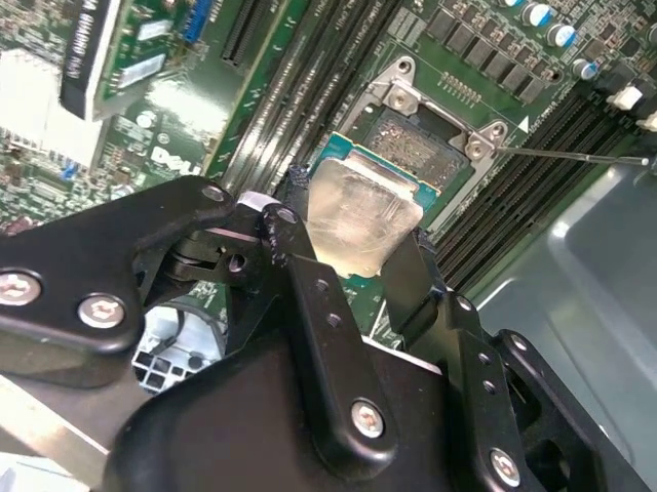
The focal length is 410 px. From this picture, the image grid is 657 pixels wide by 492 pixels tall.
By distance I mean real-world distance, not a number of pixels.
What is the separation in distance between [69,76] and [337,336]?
11.3 centimetres

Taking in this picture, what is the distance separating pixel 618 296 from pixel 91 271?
201 millimetres

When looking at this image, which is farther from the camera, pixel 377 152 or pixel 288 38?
pixel 377 152

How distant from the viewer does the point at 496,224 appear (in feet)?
0.74

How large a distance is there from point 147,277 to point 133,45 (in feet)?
0.26

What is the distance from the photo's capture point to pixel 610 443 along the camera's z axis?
3.53 inches

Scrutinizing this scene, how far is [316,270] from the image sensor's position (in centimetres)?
9.1

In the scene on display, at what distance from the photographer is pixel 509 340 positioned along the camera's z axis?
112 mm

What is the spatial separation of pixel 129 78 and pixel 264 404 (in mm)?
120

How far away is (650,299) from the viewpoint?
165mm

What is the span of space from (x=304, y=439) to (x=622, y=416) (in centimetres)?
15.3

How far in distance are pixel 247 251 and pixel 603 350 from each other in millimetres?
159

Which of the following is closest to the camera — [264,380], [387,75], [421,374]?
[264,380]

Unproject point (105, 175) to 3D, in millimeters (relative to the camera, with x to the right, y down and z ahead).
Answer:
(-116, -36, 212)

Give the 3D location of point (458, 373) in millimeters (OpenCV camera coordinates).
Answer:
(28, 28, 87)

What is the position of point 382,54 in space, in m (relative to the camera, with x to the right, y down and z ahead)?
(0.025, -0.083, 0.178)

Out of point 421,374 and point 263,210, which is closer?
point 421,374

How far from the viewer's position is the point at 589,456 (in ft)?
0.28

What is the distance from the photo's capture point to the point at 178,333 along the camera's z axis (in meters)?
0.28

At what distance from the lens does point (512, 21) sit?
0.17 metres

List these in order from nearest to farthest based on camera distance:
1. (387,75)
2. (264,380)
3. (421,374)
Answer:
(264,380), (421,374), (387,75)

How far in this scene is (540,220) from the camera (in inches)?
8.77

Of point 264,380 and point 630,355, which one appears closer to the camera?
point 264,380
